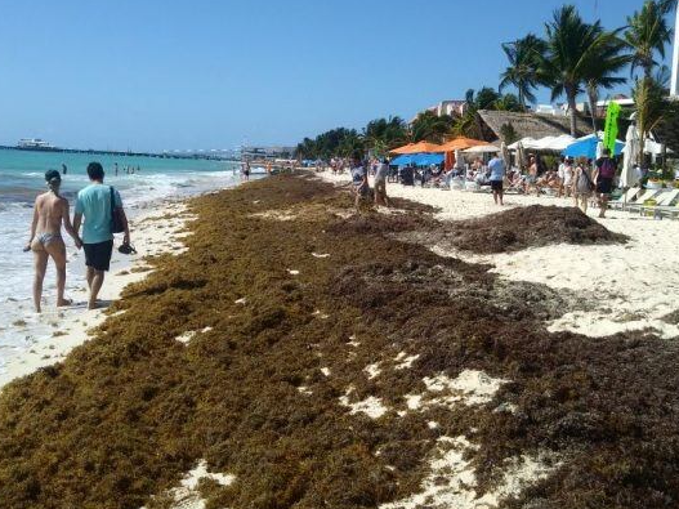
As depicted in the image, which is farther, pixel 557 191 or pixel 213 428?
pixel 557 191

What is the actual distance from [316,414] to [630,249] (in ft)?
22.7

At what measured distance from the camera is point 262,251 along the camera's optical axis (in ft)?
37.0

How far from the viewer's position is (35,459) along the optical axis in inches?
163

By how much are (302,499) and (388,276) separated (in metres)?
4.32

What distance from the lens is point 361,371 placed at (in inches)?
206

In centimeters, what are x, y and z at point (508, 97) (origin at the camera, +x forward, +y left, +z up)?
(5595, -1474, 1378)

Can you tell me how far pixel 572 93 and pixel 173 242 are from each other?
2731 centimetres

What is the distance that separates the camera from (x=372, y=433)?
13.7 ft

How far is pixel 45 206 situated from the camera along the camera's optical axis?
7.95 metres

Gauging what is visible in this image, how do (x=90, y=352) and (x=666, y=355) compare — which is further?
(x=90, y=352)

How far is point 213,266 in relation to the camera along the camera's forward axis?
10148 mm

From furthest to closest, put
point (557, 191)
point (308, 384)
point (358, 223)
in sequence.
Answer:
point (557, 191)
point (358, 223)
point (308, 384)

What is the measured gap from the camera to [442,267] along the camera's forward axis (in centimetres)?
841

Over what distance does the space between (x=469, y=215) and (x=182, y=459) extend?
13146 mm

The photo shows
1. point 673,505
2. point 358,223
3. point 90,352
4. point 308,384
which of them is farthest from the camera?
point 358,223

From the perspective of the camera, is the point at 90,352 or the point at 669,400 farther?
the point at 90,352

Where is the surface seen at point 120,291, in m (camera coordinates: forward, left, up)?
(9.15, 3.15, -0.53)

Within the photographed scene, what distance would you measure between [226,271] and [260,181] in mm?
42522

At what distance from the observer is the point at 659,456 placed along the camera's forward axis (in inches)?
139

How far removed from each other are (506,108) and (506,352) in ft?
167

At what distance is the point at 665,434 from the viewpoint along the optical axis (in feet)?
12.3

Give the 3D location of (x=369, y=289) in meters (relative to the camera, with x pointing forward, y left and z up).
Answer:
(7.14, -0.32, -0.38)
